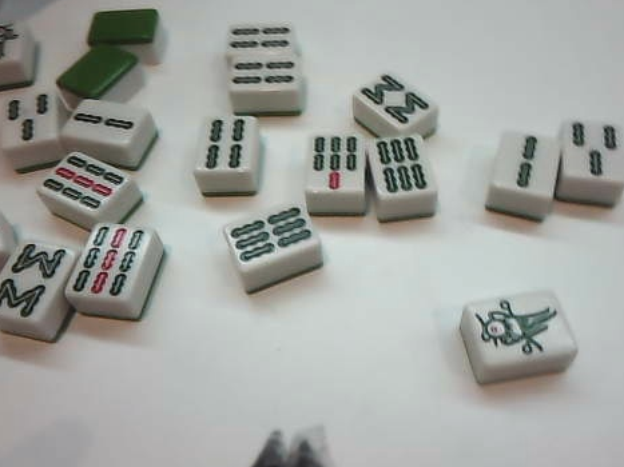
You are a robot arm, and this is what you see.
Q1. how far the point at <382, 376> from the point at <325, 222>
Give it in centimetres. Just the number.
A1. 9.5

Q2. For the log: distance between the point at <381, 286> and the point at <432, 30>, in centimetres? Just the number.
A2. 21.4

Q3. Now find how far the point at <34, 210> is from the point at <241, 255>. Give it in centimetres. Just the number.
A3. 13.6

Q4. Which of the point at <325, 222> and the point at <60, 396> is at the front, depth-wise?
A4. point at <60, 396>

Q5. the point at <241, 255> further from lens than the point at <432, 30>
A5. No

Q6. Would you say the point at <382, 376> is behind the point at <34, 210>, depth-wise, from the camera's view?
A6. No

